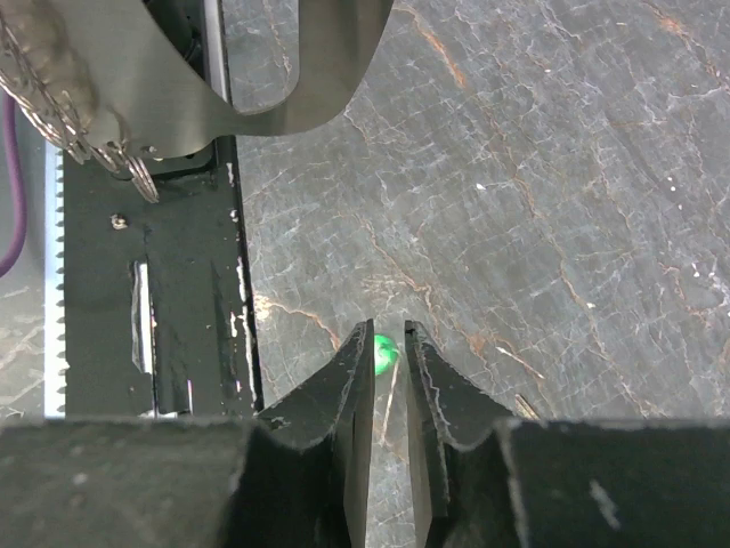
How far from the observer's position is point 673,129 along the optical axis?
1.092 feet

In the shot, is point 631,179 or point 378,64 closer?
point 631,179

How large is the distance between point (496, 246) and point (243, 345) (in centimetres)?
17.3

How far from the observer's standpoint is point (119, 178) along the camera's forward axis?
1.120 feet

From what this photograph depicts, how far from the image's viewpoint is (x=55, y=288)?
327 millimetres

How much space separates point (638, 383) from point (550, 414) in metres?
0.059

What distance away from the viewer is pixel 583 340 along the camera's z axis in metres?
0.299

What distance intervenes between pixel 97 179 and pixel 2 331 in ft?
0.368

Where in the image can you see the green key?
(382,349)

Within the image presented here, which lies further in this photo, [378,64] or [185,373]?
[378,64]

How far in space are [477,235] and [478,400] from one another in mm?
244

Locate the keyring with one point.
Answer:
[186, 93]

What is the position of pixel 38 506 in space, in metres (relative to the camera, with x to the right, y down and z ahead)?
(-0.021, 0.015, 0.032)

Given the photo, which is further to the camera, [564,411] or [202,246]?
[202,246]

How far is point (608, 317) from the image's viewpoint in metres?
0.302

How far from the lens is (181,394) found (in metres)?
0.306

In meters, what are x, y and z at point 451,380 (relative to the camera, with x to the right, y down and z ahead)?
(0.017, 0.021, 0.098)

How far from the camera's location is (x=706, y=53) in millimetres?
347

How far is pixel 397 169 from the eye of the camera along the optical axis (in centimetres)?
33.7
